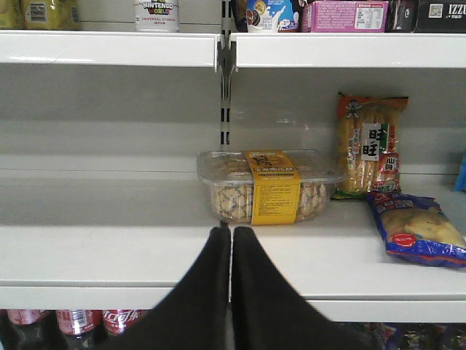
(1) Report the horizontal and vertical correction that brings the gripper in line with the pink box at (x=330, y=16).
Solution: Roughly 11.6cm to the right and 8.0cm up.
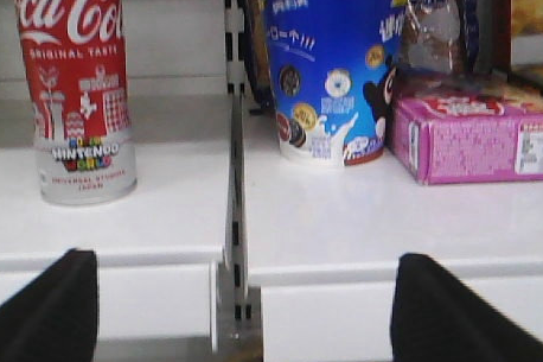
(2) Report the horizontal and vertical correction that brings the gripper in line with the blue printed cup at (x=334, y=26).
Solution: Roughly 4.8cm to the right and 1.8cm up.
